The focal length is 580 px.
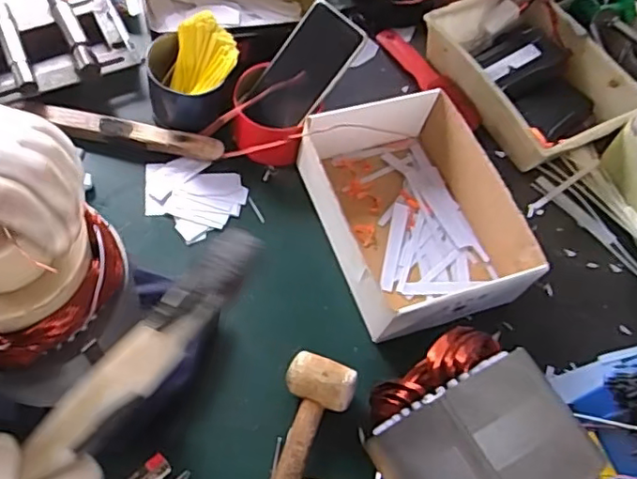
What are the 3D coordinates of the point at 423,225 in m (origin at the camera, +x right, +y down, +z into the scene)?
(0.120, -0.015, 0.691)

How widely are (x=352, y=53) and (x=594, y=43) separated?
338 mm

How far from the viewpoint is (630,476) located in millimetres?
509

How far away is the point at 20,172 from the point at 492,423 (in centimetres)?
35.9

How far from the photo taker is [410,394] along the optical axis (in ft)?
1.521

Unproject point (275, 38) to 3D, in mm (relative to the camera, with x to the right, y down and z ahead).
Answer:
(-56, -250, 733)

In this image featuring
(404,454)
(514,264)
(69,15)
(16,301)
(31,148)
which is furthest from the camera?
(69,15)

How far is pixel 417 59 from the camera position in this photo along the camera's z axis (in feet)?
2.687

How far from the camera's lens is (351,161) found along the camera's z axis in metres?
0.722

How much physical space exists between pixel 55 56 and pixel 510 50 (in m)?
0.593

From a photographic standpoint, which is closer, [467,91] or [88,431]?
[88,431]

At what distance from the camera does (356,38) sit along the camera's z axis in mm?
665

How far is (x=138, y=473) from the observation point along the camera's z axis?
508mm

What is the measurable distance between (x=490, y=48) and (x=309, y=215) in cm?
36.4

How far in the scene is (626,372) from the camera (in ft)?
1.781

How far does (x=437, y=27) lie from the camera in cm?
78.2

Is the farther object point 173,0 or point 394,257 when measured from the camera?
point 173,0

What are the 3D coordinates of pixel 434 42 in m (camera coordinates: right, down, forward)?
(0.150, -0.257, 0.791)

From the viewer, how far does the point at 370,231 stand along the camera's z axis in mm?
671

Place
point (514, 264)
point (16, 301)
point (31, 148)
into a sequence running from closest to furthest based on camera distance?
point (31, 148) → point (16, 301) → point (514, 264)

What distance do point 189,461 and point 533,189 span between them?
0.522 meters

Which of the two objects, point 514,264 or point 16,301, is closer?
point 16,301

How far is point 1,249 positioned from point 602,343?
608 mm
